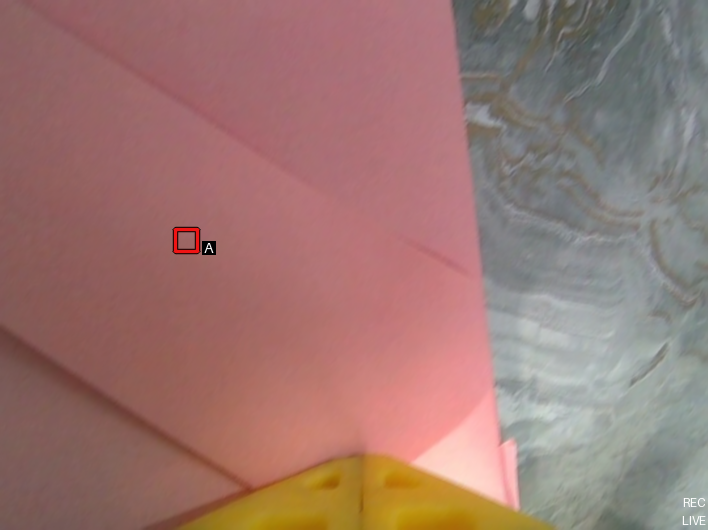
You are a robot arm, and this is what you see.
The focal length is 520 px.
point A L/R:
Left
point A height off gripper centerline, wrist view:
Up 49 millimeters
